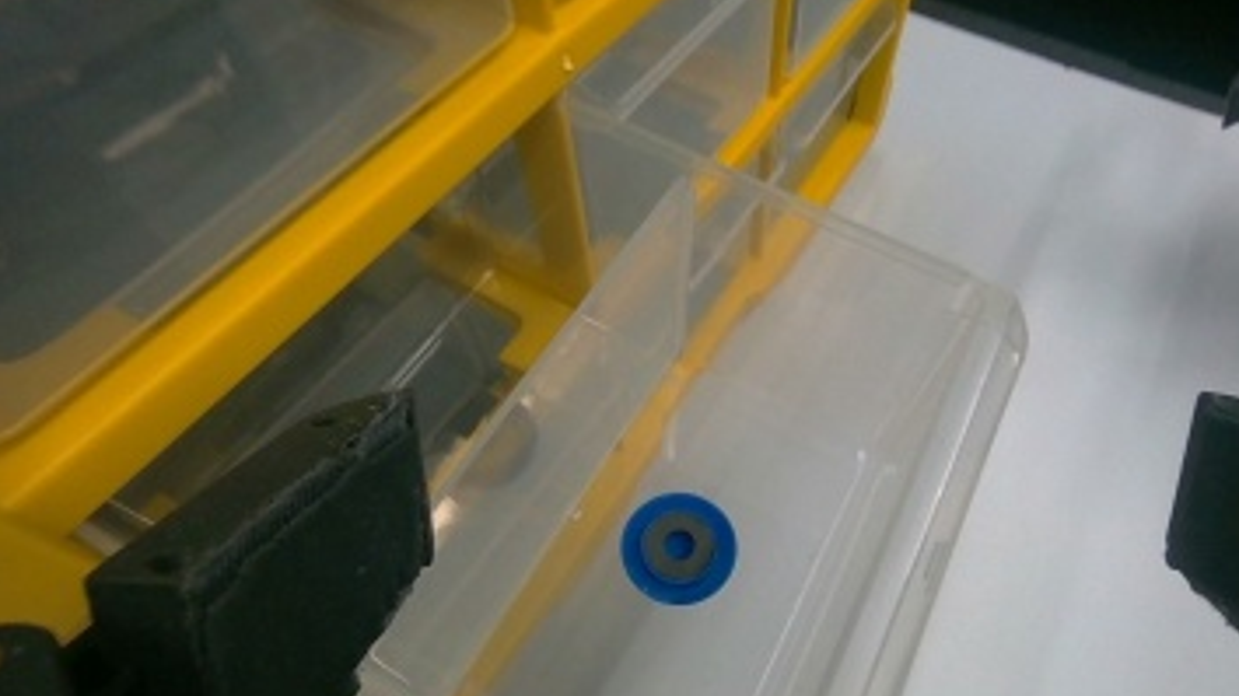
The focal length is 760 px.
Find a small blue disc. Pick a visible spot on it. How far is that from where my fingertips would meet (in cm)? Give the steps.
Where the fingertips would meet: at (796, 418), depth ≈ 11.4 cm
Small blue disc: at (677, 547), depth ≈ 19.6 cm
Ahead = object depth - fingertip depth = 19.6 - 11.4 = 8.2 cm
Right of the fingertips ≈ -2.4 cm
Down from the fingertips ≈ 3.9 cm
Distance = √(ahead² + right² + down²) = √(8.2² + (-2.4)² + 3.9²) = 9.4 cm
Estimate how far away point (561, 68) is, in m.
0.16
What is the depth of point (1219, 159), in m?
0.47
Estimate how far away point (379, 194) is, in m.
0.13
